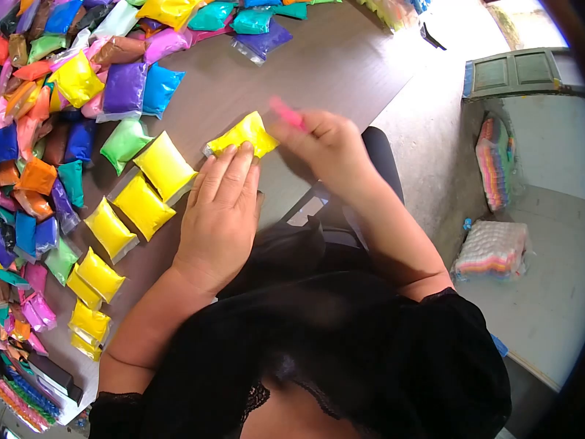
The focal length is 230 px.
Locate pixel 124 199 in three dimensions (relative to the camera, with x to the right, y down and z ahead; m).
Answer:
(-0.195, -0.023, 0.209)

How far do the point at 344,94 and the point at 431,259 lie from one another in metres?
0.259

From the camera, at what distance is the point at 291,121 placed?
215 millimetres

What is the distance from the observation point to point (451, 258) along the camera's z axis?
1.460 m

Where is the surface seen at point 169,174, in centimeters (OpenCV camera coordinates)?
(-13.7, -5.0, 22.1)

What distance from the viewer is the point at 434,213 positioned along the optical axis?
127.9cm

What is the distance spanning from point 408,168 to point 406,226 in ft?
3.409

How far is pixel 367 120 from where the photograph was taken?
0.289 m

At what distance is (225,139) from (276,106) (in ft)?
0.218

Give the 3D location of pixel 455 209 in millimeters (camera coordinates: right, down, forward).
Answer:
(1271, -62, 1399)

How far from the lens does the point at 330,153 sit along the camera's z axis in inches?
8.21

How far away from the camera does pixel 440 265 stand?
0.278m

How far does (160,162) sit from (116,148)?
57mm

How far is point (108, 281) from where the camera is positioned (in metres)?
0.213

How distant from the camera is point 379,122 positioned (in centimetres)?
97.7

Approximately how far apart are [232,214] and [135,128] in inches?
5.91

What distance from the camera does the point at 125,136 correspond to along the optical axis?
18.1cm
